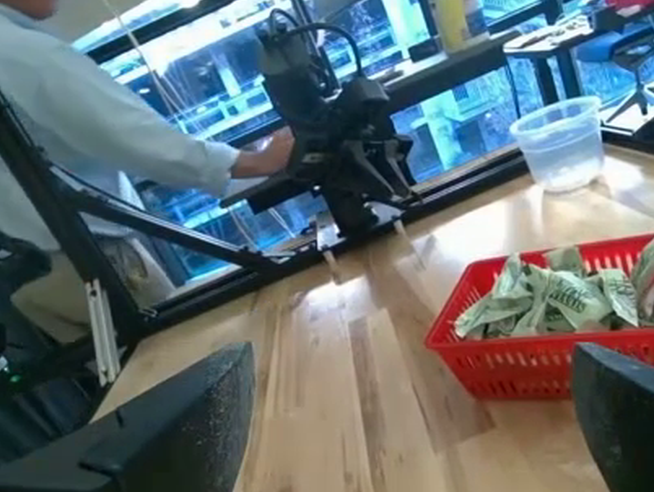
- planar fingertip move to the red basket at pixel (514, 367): 8.2 cm right, then 11.9 cm down
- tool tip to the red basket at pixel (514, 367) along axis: 19.8 cm
